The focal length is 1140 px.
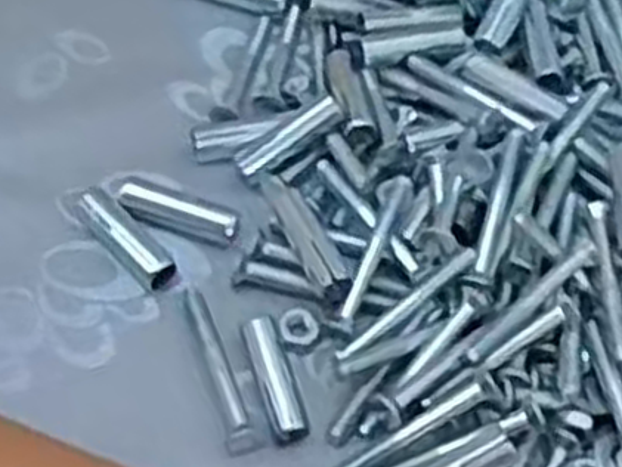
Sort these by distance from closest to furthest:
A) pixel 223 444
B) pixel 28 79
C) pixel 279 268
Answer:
pixel 223 444
pixel 279 268
pixel 28 79

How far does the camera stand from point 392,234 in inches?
14.56

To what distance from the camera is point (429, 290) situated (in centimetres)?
35.7

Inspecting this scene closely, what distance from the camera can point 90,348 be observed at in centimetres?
34.9

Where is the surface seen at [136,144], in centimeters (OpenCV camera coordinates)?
(-6.0, -3.1, 39.5)

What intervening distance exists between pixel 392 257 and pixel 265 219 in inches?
1.74

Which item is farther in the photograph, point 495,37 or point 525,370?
point 495,37

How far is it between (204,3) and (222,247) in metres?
0.11

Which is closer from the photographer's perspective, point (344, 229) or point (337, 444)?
point (337, 444)

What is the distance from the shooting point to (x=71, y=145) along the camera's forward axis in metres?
0.39

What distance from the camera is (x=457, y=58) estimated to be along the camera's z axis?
0.41 meters

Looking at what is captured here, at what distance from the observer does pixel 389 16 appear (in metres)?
0.42

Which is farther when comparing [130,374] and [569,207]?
[569,207]

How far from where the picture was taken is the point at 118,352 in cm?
34.9

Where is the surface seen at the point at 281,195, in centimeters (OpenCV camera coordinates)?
(-1.0, -1.3, 38.6)

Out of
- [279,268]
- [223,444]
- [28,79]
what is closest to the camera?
[223,444]

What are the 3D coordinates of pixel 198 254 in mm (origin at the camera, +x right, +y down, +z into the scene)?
(-36, 7, 371)

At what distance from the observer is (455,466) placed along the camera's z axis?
32.4cm

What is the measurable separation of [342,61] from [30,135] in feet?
0.37

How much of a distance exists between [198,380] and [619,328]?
12.9cm

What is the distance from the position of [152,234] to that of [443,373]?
10.5 centimetres

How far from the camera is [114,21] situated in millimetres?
426

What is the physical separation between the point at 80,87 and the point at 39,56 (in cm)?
2.0
